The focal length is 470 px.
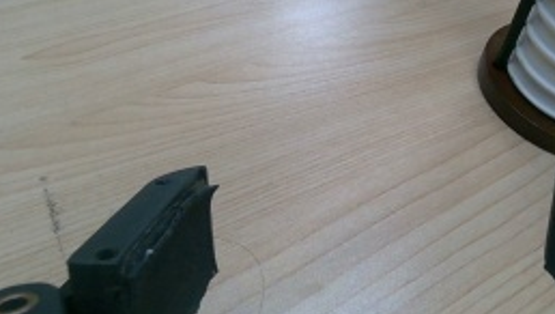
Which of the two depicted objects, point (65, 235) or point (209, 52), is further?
point (209, 52)

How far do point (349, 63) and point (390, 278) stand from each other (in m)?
0.13

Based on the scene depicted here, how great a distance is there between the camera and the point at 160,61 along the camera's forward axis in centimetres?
25.5

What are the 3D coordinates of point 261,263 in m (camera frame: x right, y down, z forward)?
(-0.006, 0.041, 0.182)

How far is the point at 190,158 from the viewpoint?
8.44 inches

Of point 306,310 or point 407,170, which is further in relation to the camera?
point 407,170

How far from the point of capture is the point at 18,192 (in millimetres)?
201

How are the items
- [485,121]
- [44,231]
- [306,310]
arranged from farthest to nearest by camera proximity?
[485,121] → [44,231] → [306,310]

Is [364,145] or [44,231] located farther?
[364,145]

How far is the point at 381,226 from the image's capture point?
7.58 inches

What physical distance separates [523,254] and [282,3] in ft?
0.66

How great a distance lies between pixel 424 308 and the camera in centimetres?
16.9

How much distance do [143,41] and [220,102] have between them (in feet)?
0.21

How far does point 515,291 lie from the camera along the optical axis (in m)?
0.17

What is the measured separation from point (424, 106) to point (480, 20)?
0.320 feet

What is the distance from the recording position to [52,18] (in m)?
0.28

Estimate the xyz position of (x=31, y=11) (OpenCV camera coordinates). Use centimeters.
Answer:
(-13.6, -8.1, 27.9)

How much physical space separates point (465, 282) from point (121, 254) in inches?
5.87

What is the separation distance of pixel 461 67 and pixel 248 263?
16.9 centimetres

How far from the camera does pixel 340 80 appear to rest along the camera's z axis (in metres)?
0.25

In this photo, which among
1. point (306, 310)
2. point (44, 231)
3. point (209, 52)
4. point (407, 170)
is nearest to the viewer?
point (306, 310)

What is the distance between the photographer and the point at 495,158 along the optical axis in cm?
21.8

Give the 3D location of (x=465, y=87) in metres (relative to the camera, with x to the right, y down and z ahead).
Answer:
(0.104, -0.039, 0.250)
